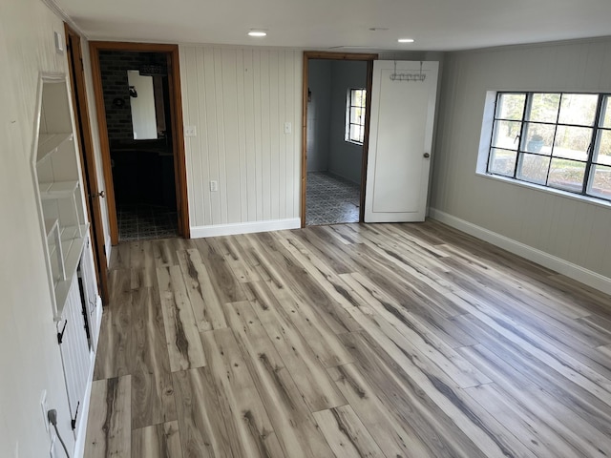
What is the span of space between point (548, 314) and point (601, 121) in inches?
73.6

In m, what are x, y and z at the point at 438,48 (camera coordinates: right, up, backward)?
(1.49, 2.03, -5.06)

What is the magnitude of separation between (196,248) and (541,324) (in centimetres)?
347

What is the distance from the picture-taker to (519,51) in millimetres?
4707

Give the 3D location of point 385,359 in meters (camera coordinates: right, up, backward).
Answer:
(0.54, -0.87, -3.04)

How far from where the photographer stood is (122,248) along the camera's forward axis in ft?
16.4

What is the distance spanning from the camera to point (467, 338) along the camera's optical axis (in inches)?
131

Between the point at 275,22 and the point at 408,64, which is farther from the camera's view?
the point at 408,64

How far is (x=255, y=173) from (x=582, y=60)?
11.6 feet

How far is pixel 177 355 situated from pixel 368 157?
3.73 m

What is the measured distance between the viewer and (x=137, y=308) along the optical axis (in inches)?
144

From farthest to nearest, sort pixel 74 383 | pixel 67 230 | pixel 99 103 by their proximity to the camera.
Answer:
pixel 99 103
pixel 67 230
pixel 74 383

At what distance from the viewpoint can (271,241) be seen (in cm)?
534

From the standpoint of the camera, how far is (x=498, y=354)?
123 inches

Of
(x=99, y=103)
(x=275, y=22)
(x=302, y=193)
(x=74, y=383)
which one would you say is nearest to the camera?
(x=74, y=383)

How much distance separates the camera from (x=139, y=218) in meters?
6.15

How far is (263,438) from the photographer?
2.34 m

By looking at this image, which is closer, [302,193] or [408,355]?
[408,355]

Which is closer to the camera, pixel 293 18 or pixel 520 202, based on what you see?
pixel 293 18

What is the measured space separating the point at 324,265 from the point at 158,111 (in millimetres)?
4208

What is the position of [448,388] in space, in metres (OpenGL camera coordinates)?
(0.87, -0.97, -2.75)

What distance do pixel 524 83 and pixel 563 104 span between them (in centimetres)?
47

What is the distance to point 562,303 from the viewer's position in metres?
3.85
